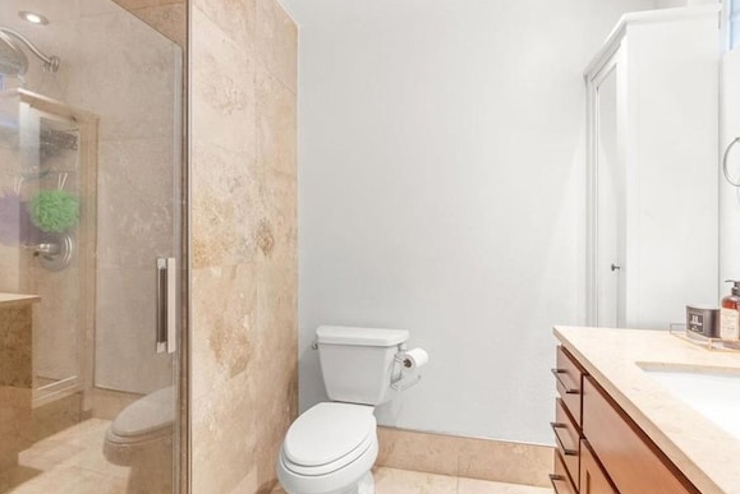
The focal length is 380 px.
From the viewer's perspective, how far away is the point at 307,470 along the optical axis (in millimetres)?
1295

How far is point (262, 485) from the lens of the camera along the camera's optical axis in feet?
5.61

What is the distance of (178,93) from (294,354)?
132 cm

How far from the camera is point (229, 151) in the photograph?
1515mm

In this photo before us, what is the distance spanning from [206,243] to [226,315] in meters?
0.30

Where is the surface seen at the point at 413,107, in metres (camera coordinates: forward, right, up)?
(1.94, 0.22, 0.71)

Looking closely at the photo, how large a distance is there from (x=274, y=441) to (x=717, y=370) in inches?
67.6

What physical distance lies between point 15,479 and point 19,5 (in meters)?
1.30

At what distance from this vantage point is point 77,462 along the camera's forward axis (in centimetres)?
115

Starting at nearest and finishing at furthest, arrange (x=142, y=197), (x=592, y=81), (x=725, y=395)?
1. (x=725, y=395)
2. (x=142, y=197)
3. (x=592, y=81)

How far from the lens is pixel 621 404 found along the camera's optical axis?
0.74 metres

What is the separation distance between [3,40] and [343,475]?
1.63 m

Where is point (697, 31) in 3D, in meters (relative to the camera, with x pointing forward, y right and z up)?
(1.31, 1.16, 0.76)

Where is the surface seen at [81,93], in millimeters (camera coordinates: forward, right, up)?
(1205, -876, 465)

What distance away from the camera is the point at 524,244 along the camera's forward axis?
182cm

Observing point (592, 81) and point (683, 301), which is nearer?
point (683, 301)

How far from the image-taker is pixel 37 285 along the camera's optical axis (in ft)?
3.66

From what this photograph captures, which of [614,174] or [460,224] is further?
[460,224]

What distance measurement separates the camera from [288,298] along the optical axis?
77.3 inches

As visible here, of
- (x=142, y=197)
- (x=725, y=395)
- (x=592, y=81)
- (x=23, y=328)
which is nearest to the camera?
(x=725, y=395)

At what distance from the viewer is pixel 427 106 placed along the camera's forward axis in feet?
6.31

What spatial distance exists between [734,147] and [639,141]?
267 mm

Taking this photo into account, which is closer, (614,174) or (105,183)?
(105,183)
